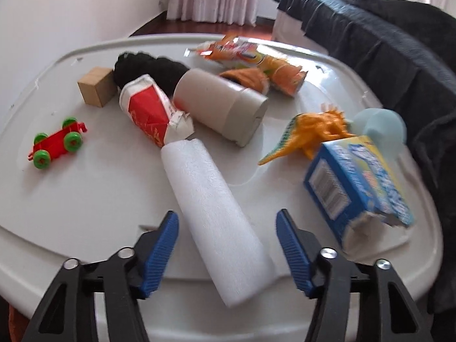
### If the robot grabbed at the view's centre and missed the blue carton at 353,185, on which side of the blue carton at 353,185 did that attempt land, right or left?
left

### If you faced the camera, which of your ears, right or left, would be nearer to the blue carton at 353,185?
left

